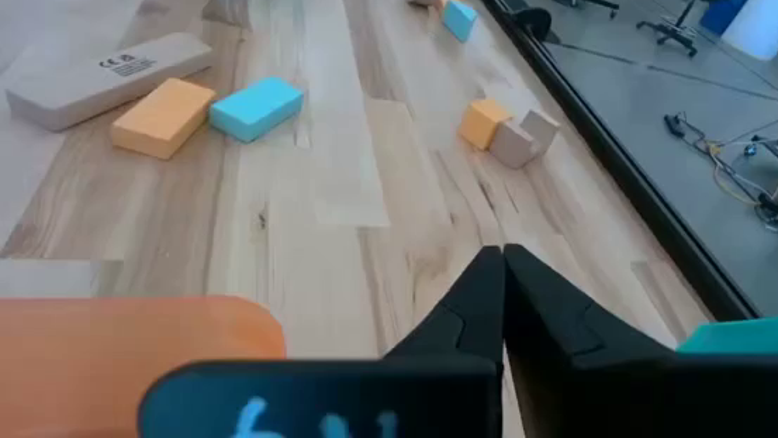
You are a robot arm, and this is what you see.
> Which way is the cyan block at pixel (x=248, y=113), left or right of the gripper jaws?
Left
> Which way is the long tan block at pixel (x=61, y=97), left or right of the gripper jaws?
Left
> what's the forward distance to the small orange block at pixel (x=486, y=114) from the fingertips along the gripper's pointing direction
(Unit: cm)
27.5 cm
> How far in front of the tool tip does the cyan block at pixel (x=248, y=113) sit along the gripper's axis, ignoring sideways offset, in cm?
19.5 cm
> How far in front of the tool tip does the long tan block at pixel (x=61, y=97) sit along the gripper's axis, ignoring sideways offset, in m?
0.158 m
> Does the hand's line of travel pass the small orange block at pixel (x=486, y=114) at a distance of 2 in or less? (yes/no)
Yes
